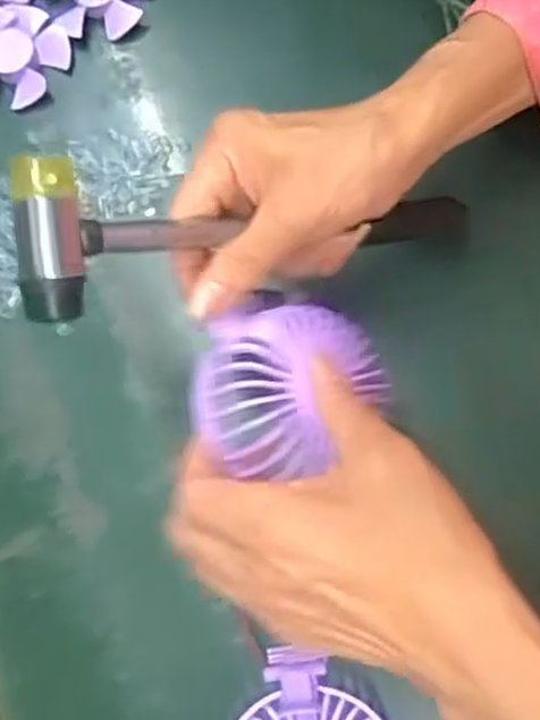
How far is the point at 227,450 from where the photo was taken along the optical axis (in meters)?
0.312

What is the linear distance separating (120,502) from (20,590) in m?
0.069

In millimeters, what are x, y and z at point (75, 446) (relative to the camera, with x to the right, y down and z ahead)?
(-109, 48, 433)

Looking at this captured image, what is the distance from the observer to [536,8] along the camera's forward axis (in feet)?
1.116

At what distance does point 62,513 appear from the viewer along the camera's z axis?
42.3 cm

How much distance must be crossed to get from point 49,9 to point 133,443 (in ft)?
0.945

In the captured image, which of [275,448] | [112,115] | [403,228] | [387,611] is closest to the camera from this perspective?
[387,611]

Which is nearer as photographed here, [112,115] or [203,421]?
[203,421]

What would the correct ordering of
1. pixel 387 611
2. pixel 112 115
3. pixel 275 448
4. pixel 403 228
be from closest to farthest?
pixel 387 611 → pixel 275 448 → pixel 403 228 → pixel 112 115

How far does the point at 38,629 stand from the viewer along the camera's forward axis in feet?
1.356

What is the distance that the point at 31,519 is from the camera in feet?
1.391

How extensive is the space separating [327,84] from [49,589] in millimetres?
346

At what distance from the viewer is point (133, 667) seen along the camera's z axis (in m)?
0.406

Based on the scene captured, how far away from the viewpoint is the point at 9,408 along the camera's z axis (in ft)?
1.449

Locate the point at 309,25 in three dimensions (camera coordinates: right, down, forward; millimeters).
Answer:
(26, -220, 482)

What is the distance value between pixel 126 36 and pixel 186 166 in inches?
3.88

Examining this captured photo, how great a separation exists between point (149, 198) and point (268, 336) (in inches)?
6.86

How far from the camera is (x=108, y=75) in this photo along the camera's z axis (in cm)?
47.9

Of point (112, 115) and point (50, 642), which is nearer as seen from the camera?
point (50, 642)

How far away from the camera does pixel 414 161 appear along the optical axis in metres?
0.327

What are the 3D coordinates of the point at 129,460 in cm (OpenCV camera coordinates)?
(-7.7, 5.6, 42.6)

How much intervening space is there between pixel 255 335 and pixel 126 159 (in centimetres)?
19.5

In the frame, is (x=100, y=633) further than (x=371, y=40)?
No
